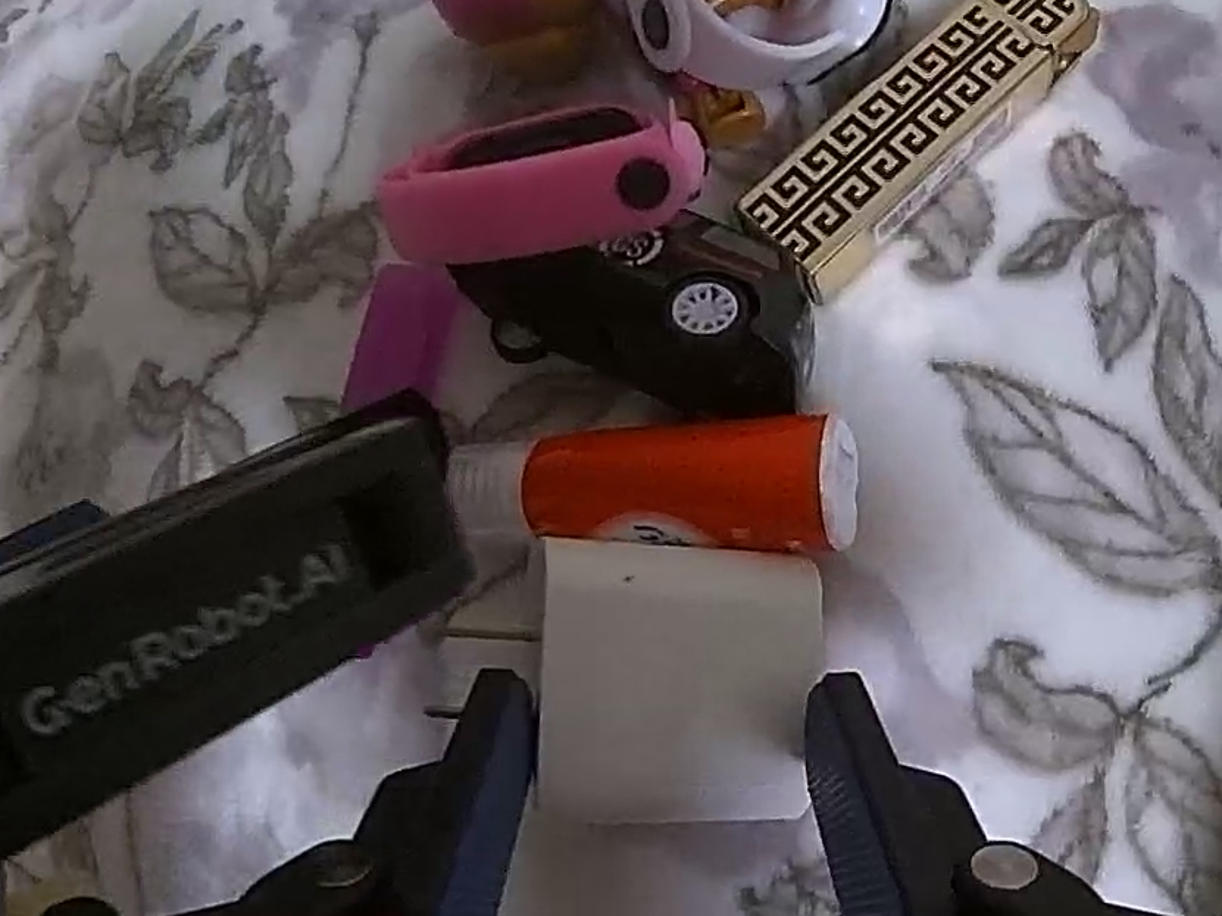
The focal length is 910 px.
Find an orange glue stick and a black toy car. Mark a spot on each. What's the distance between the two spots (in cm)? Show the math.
Orange glue stick: at (688, 481), depth ≈ 13.7 cm
Black toy car: at (659, 319), depth ≈ 13.6 cm
Gap in the image plane ≈ 2.5 cm
Depth gap = 13.7 - 13.6 = 0.1 cm
Straight-line distance = sqrt(gap in the image plane^2 + depth gap^2) = sqrt(2.5^2 + 0.1^2) = 2.5 cm
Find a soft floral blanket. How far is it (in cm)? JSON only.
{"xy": [1085, 452], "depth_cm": 14.3}
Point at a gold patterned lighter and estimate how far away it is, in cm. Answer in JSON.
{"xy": [924, 128], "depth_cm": 14.6}
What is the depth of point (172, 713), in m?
0.069
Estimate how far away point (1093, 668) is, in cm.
13.6
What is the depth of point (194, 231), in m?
0.214
